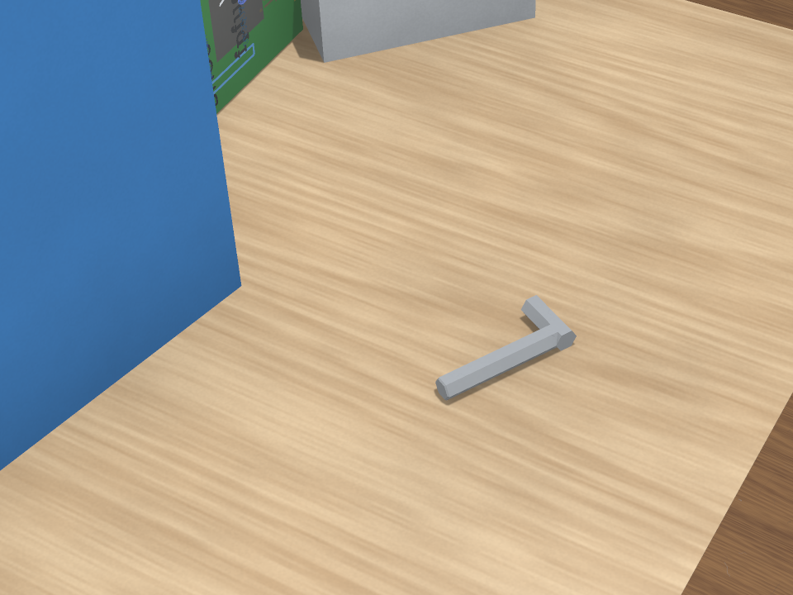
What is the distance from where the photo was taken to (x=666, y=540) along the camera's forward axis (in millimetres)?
341

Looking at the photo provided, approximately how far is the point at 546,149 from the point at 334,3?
0.254 feet

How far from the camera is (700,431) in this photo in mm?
362

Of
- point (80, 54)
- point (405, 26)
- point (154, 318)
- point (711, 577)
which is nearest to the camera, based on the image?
point (80, 54)

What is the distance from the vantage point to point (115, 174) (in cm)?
34.8

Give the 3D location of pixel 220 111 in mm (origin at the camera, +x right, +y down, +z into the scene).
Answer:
(-51, -54, 457)

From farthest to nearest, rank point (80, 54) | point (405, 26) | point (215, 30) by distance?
point (405, 26)
point (215, 30)
point (80, 54)

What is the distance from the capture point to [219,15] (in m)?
0.439

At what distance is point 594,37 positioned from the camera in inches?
18.76

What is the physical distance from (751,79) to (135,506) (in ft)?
0.729

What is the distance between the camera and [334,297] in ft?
1.309

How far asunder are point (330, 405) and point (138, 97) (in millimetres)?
85

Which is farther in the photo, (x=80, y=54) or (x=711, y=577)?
(x=711, y=577)

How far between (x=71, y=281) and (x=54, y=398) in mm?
31

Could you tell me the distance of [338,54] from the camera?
47.2 cm

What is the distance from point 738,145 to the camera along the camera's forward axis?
437mm

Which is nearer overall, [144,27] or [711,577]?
[144,27]

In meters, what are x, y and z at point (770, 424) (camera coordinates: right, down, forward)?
(0.086, 0.029, 0.363)

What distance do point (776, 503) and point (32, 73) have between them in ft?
4.325

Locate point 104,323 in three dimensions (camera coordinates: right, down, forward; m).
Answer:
(-0.068, 0.006, 0.367)

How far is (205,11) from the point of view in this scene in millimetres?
432

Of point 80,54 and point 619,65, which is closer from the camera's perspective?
point 80,54
